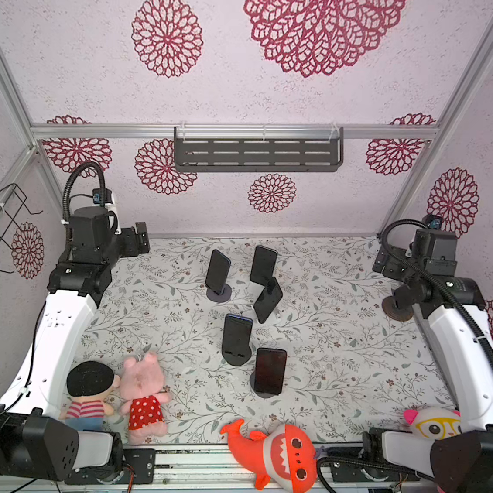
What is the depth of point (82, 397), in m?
0.788
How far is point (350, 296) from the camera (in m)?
1.071
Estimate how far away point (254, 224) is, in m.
1.253
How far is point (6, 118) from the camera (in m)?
0.878
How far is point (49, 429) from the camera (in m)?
0.395
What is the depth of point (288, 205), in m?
1.190
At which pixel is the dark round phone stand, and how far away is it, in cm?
(265, 395), 84.6 cm
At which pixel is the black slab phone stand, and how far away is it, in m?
(234, 351), 0.889 m
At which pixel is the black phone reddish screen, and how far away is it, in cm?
(269, 372), 79.5 cm
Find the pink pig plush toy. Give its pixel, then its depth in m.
(142, 377), 0.817 m
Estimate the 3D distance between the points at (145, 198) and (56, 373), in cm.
81.3
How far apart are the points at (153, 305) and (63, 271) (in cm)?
53.8
